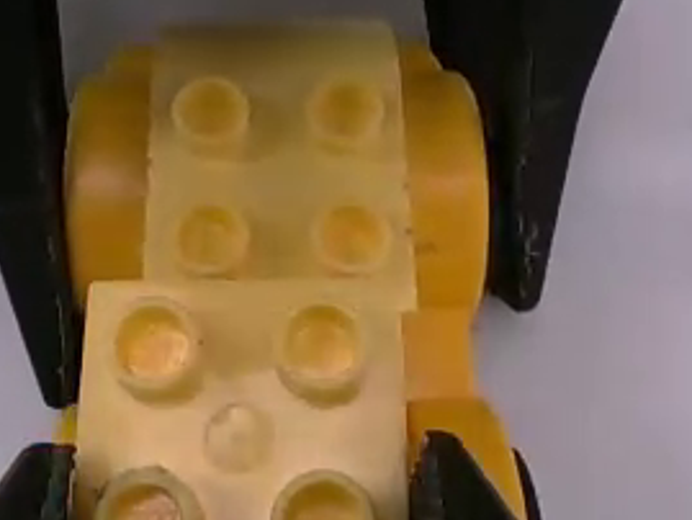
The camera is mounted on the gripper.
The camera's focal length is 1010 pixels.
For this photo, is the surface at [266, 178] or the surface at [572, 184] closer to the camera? surface at [266, 178]
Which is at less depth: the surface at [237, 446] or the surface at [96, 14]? surface at [237, 446]
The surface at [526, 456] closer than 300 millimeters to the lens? yes
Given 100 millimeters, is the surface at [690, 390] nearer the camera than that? no
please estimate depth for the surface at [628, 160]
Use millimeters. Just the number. 169
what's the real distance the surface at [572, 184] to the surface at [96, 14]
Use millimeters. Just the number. 85
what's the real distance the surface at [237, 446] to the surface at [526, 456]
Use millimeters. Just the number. 65
